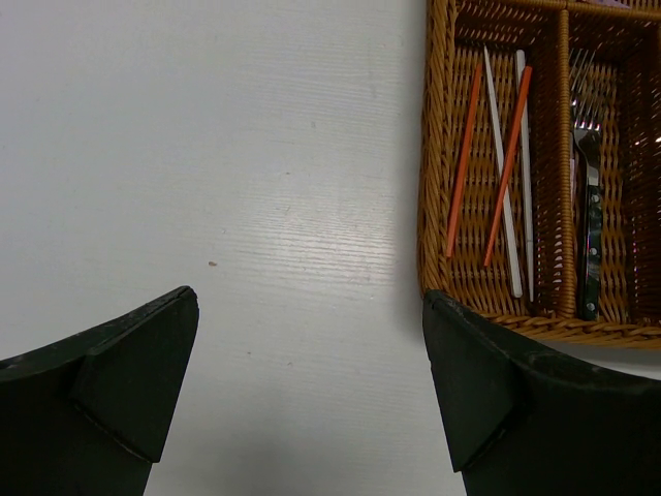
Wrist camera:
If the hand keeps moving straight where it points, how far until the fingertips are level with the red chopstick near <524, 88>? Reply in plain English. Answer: Moving straight along its axis, the tool tip reaches the level of the red chopstick near <524, 88> after 261 millimeters.
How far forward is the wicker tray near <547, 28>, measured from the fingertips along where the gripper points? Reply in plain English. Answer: Along where the gripper points, the separation between its tips and the wicker tray is 286 millimeters.
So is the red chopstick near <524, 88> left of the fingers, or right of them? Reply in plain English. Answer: Relative to the end effector, the red chopstick near <524, 88> falls on the right.
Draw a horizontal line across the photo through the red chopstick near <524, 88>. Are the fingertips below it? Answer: Yes.
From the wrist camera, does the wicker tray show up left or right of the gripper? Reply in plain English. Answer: The wicker tray is positioned to the gripper's right.
